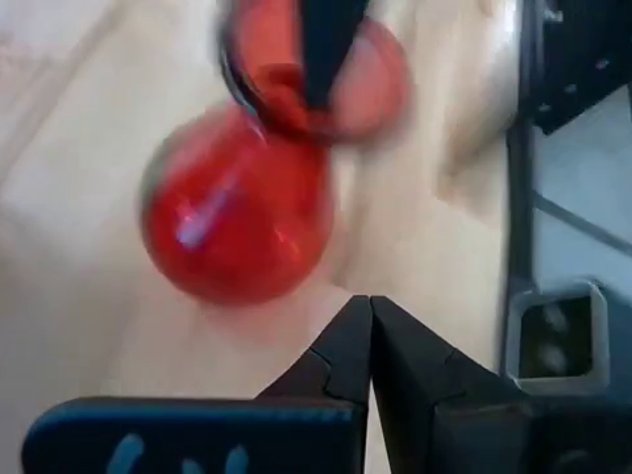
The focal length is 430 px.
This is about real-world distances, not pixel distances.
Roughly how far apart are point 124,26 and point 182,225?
0.13 metres

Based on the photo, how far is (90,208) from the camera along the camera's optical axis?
0.16 m

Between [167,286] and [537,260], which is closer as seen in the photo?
[167,286]

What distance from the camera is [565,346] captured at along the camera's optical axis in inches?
6.96

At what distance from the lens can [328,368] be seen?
66 mm

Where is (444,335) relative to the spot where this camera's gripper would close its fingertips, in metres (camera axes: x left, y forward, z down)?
(-0.046, 0.091, 0.027)

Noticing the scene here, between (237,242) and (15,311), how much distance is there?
0.267 feet

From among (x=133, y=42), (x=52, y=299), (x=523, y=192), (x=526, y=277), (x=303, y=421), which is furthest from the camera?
(x=523, y=192)

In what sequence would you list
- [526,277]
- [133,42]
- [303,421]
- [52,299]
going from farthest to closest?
[526,277] > [133,42] > [52,299] > [303,421]

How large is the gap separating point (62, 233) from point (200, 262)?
67mm

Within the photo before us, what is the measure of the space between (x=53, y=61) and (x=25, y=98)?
0.84 inches

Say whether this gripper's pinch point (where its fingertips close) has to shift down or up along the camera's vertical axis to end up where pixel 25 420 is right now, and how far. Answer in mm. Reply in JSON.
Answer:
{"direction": "down", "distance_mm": 36}

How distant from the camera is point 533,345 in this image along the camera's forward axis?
0.19 meters

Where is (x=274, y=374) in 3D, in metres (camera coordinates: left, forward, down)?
(0.016, 0.165, 0.053)

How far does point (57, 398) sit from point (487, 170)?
240 millimetres

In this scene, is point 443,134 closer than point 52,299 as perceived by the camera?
No

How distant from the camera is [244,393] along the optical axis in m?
0.16

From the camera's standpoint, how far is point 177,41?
20.6 cm

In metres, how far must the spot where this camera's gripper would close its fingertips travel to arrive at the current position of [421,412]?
0.05

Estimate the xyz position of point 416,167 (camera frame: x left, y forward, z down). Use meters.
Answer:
(-0.056, 0.234, -0.038)

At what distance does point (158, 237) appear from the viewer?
128 millimetres

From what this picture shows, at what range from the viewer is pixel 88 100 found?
0.18 m

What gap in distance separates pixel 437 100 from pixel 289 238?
0.582 feet

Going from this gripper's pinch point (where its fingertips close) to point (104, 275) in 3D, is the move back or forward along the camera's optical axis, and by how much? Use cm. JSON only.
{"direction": "forward", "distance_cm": 4.8}

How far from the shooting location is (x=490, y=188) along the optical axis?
251 mm

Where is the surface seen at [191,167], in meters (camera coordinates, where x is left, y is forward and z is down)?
(0.035, 0.123, -0.020)

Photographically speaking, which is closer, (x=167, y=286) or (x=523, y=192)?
(x=167, y=286)
